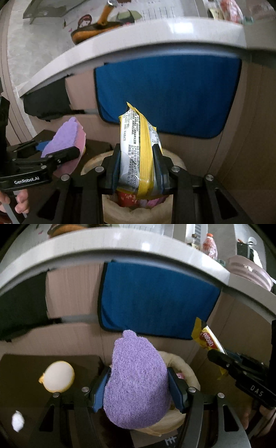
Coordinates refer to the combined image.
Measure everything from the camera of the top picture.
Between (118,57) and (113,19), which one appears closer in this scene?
(118,57)

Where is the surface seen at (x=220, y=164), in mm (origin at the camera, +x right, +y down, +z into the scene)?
(300, 188, 311)

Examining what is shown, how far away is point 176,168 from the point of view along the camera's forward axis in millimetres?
76

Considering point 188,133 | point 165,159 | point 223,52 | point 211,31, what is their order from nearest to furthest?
1. point 165,159
2. point 211,31
3. point 223,52
4. point 188,133

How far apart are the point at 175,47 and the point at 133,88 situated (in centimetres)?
14.1

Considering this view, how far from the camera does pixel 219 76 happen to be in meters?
0.20

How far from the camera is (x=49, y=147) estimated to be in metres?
0.14

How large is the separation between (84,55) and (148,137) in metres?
0.28

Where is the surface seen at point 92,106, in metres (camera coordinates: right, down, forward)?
(-0.150, -0.019, 0.363)

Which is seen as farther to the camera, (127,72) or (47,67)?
(47,67)

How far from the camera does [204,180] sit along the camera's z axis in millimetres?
62

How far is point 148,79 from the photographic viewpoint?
26.1 centimetres

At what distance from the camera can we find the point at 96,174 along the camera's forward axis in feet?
0.23

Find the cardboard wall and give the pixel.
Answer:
(260,131)

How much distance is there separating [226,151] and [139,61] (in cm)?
37.9

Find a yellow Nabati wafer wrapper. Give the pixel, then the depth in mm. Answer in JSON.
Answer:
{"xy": [138, 150], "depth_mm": 100}

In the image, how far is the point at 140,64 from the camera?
0.25 meters

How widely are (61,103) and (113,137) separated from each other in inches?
10.18

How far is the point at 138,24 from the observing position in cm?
19.1
